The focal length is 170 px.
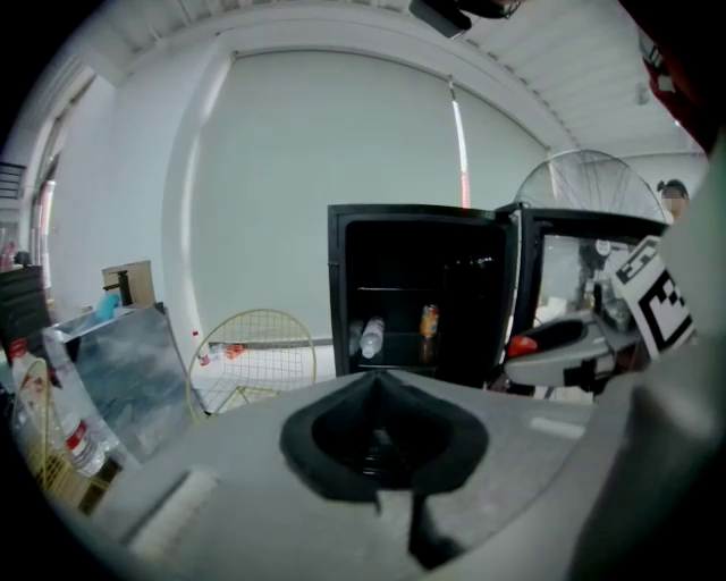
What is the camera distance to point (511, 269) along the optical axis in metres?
0.291

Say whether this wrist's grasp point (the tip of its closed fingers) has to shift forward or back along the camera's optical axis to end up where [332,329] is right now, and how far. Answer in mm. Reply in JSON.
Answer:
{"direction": "forward", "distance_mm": 236}

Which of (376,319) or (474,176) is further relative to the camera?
(474,176)

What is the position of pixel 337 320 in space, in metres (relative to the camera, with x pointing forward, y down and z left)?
(0.341, 0.068, 0.067)

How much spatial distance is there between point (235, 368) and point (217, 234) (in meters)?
0.744

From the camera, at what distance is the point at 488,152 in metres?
1.027

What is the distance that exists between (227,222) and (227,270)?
261mm

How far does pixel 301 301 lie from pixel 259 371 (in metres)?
0.453

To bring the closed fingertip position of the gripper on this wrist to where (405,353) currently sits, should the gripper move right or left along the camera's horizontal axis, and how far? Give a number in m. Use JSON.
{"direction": "right", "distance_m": 0.104}

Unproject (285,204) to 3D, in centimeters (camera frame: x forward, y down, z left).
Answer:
(80.4, -43.5, 44.9)

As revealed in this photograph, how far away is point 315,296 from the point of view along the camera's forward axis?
0.941 m

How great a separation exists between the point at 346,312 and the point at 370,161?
3.054 feet

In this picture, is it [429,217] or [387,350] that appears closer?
[429,217]

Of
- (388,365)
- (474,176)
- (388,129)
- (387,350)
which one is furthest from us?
(474,176)

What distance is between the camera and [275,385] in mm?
715

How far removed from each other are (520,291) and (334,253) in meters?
0.358

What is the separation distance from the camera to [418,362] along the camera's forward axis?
478mm

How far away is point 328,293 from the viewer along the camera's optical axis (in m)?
0.954

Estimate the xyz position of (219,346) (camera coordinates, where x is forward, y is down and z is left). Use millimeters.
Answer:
(853, 379, 957)

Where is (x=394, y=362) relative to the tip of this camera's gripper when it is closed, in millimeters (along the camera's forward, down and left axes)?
(364, 166, -61)

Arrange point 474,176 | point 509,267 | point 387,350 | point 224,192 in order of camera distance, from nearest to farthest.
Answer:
point 509,267 → point 387,350 → point 224,192 → point 474,176

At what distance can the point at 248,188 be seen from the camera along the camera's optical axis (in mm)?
736

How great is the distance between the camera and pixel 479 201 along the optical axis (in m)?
1.075

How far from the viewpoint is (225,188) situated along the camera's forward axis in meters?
0.698

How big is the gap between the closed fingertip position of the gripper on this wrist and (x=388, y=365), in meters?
0.383

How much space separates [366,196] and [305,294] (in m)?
0.644
